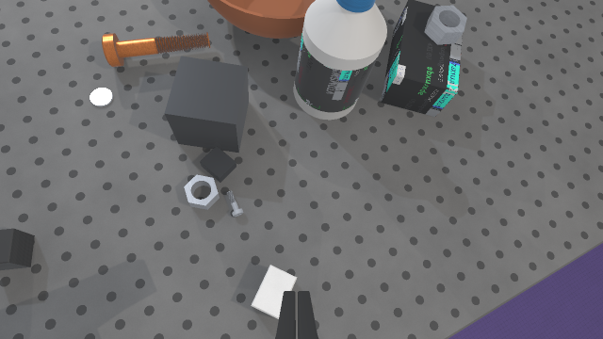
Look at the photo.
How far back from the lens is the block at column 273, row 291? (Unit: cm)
The block at column 273, row 291 sits about 28.5cm away.
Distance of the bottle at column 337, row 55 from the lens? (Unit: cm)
Somewhere near 28.3cm.
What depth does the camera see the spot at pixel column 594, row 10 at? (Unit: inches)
About 18.7in.
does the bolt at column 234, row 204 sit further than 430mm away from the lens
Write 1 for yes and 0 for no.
0
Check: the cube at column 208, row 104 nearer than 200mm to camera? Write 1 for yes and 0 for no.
0
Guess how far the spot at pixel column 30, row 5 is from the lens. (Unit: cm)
About 38.3cm from the camera.
